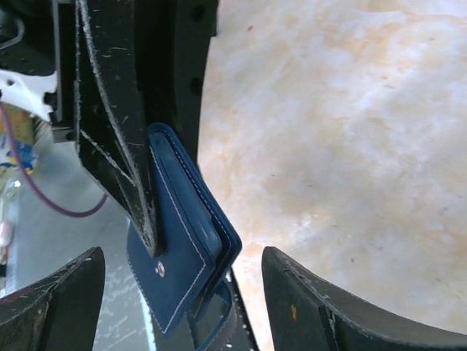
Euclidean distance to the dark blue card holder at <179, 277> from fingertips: 1.0 in
